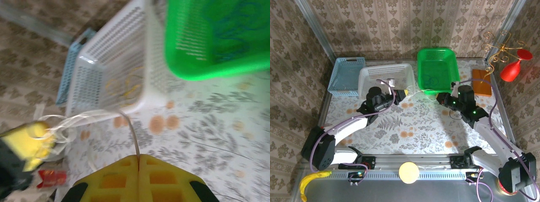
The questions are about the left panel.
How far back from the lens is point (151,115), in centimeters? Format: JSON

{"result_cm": 37.7}

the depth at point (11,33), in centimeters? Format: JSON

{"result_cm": 68.0}

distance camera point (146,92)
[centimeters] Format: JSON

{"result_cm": 25.7}

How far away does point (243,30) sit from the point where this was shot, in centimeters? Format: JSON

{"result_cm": 26.7}

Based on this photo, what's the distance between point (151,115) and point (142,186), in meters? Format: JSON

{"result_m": 0.318}

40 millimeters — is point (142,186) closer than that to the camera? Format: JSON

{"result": false}

